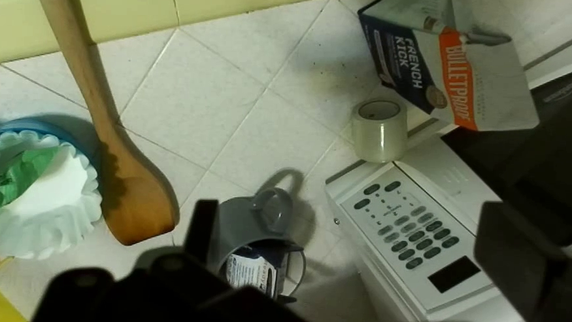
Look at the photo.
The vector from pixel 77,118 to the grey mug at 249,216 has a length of 193 mm.
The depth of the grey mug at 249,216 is 498 mm.
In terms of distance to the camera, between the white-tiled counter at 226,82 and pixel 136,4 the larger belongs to the white-tiled counter at 226,82.
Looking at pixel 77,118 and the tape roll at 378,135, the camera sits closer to pixel 77,118.
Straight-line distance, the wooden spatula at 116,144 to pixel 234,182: 135 mm.
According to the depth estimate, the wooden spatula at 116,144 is 446 mm from the camera.
